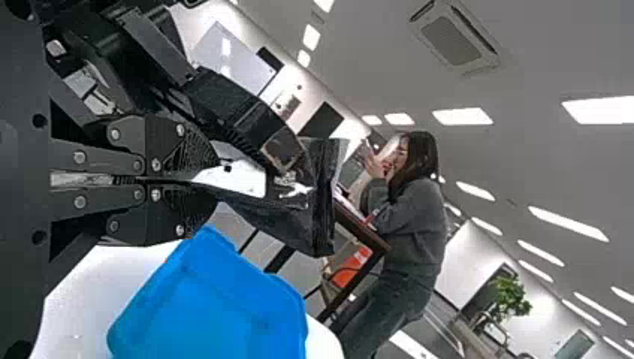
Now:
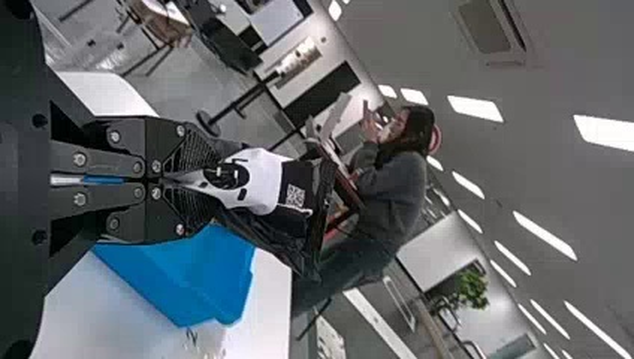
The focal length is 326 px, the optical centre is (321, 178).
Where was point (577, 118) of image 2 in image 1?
[567, 105]
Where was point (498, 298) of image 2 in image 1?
[539, 298]
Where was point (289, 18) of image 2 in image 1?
[263, 77]
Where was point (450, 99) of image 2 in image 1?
[436, 114]
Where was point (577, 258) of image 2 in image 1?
[609, 239]
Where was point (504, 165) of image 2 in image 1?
[506, 164]
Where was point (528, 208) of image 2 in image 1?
[542, 201]
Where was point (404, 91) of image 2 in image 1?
[388, 117]
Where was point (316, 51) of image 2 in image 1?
[295, 100]
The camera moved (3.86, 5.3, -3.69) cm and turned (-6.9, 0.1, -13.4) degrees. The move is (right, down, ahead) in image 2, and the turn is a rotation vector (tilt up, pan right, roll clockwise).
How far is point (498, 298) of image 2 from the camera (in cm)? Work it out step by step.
Match in image 1: (539, 298)
Lens distortion: small
Without the rotation = (539, 298) rotated by (6.9, -0.1, 13.4) degrees = (501, 300)
Parallax in x = 501 - 498 = 3 px, too small to triangulate
Depth ≈ 702.5 cm
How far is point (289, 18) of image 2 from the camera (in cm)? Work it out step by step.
Match in image 1: (263, 77)
Lens distortion: small
Without the rotation = (263, 77) rotated by (6.9, -0.1, 13.4) degrees = (291, 21)
Parallax in y = 21 - 18 = 3 px, too small to triangulate
Depth ≈ 635.3 cm
